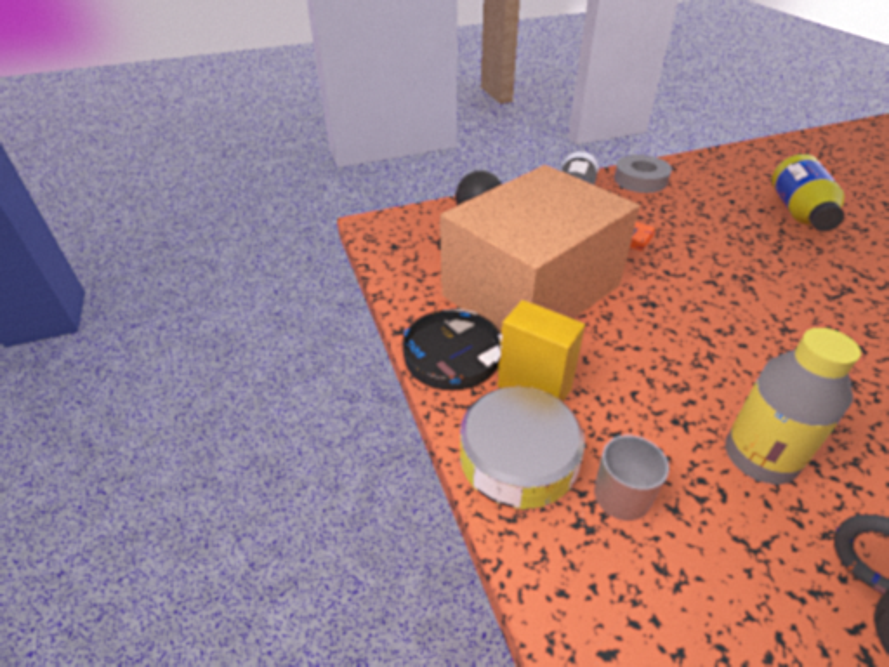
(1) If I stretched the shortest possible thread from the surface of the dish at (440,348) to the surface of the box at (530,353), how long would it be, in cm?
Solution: 0.8
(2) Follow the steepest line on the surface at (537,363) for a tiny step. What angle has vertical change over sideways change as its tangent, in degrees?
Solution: 90
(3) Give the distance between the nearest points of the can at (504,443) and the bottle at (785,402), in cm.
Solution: 11.0
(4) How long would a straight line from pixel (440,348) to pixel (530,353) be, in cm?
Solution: 10.0
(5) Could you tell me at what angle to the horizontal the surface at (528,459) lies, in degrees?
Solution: 0
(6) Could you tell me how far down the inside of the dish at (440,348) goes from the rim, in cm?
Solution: 1.2
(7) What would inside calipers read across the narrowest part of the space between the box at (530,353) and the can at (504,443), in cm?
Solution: 1.0
